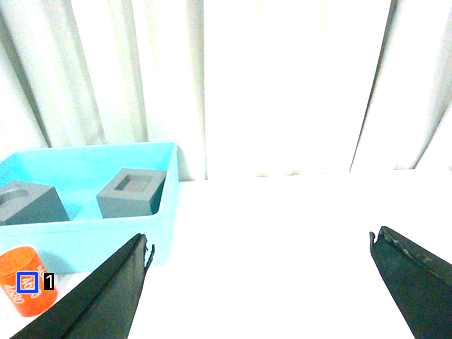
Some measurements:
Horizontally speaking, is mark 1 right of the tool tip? no
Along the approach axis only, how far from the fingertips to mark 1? 14.8 centimetres from the fingertips.
